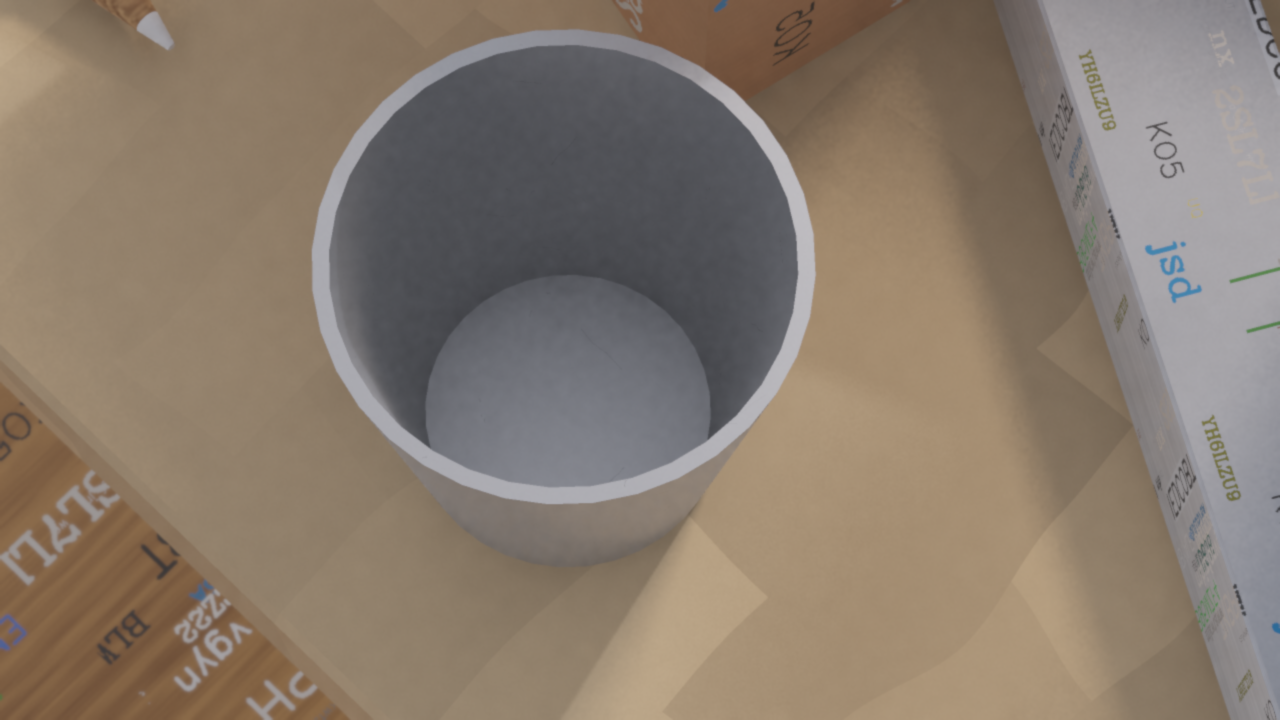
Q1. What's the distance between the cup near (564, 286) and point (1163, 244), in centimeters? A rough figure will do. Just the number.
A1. 12

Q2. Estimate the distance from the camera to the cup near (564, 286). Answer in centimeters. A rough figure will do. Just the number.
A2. 80

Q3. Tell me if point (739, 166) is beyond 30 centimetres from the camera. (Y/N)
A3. Y.

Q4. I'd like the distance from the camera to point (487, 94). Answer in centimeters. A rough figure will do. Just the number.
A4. 73

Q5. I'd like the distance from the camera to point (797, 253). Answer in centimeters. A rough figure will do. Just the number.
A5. 71

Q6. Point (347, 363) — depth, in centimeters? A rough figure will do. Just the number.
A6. 70

